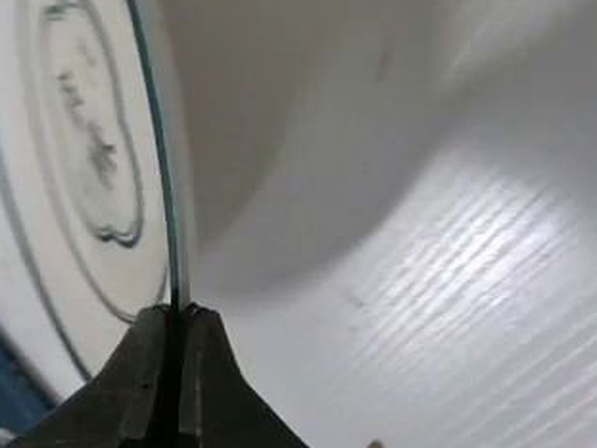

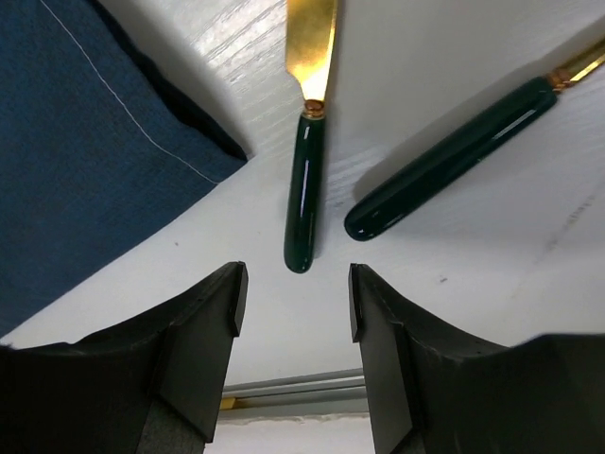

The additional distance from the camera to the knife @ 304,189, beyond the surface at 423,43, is 3.6 centimeters.
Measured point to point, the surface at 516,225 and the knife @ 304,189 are 8.5 centimeters apart.
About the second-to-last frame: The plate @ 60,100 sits 23.3 centimeters from the camera.
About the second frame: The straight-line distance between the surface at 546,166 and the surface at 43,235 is 25.9 centimeters.
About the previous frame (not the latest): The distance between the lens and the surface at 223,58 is 20.5 centimeters.
